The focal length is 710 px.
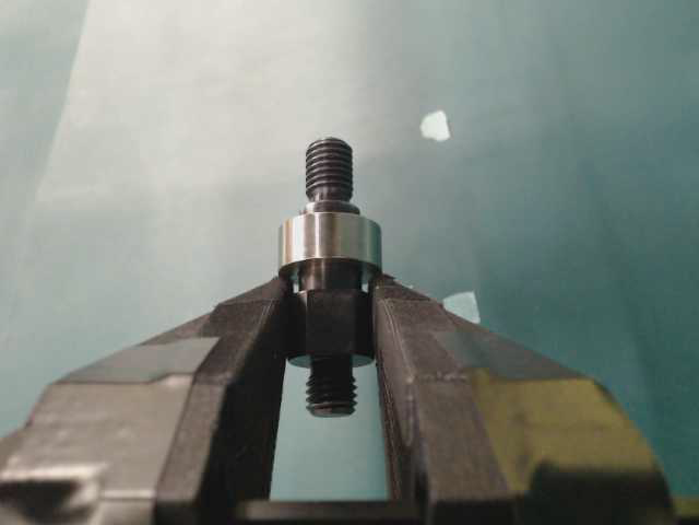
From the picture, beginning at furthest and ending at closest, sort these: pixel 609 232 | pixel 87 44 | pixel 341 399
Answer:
pixel 87 44 > pixel 609 232 > pixel 341 399

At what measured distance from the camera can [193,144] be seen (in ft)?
1.07

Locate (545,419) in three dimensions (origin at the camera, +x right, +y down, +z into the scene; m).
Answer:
(0.020, 0.015, 0.072)

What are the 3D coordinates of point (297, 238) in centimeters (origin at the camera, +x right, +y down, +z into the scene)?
(-1.1, -0.8, 16.1)

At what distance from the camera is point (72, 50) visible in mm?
381

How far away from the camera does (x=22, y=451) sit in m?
0.07

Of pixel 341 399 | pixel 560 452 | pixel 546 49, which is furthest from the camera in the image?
pixel 546 49

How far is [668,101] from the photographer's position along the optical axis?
291 mm

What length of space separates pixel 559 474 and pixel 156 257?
25.1 cm

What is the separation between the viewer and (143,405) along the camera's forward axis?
0.244 ft

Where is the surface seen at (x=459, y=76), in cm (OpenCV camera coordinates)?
(5.1, -8.8, 32.0)

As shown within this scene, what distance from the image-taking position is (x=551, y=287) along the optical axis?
0.26 m

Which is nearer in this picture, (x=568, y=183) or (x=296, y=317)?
(x=296, y=317)

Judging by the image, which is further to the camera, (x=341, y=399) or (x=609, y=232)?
(x=609, y=232)

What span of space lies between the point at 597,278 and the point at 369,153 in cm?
10.8

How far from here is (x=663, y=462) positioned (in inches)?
8.61

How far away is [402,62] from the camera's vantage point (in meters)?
0.33

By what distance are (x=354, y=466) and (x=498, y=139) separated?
0.15 metres

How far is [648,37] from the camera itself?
311 mm

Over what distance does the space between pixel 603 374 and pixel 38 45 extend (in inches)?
13.22

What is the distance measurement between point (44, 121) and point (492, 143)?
0.723 ft

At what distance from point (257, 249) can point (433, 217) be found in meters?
0.07

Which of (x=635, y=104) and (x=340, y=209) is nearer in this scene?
(x=340, y=209)
